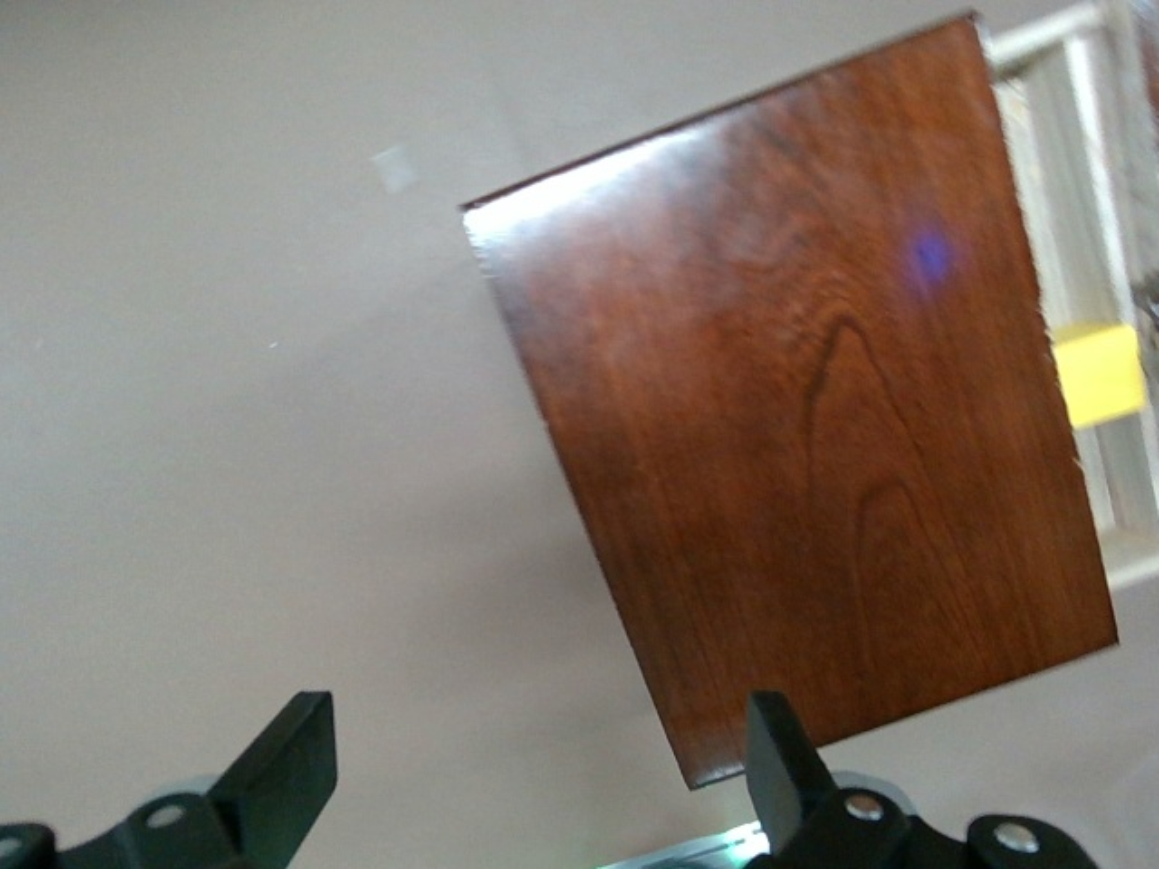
<question>the box seen at (797, 417), width
I need it in inches. No need to be exact.</question>
<answer>approx. 10 inches</answer>
